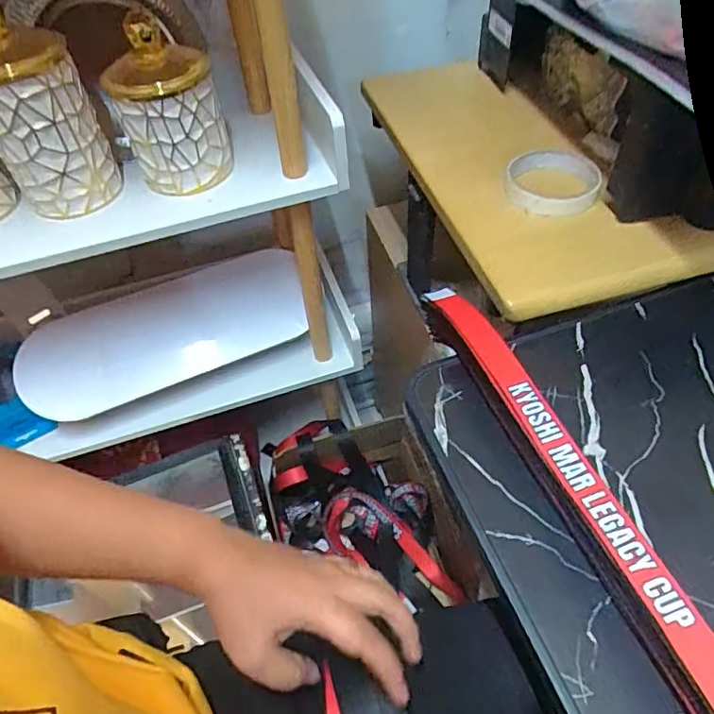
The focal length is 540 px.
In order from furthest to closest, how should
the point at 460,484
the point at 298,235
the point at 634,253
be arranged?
the point at 298,235 > the point at 634,253 > the point at 460,484

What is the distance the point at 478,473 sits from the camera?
389 millimetres

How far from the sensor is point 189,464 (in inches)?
34.41

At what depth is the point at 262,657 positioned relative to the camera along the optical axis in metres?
0.338

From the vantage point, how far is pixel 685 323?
47.0 centimetres

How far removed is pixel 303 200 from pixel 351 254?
52.1cm

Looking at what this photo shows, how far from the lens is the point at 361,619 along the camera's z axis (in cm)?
34.5

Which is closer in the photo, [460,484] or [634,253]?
[460,484]

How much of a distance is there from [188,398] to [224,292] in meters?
0.178

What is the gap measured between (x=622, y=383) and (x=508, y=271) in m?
0.134

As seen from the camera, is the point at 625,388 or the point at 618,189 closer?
the point at 625,388

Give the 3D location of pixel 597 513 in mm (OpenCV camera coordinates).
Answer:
(147, 96, 332)

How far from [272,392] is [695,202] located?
0.567 metres

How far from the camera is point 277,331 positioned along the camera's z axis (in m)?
0.951

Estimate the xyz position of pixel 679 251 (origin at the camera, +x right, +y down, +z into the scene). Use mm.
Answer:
(288, -94, 483)

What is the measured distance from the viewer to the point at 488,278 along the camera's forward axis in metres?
0.487

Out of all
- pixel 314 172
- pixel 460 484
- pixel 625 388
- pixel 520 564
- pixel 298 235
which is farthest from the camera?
pixel 298 235

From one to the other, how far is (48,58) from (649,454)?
0.622 metres

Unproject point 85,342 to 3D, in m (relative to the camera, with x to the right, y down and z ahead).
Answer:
(-0.440, -0.024, 0.878)

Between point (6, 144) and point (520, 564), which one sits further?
point (6, 144)

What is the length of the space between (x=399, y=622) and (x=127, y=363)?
29.40 inches

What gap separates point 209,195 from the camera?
1.919 feet

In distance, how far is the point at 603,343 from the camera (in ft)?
1.510
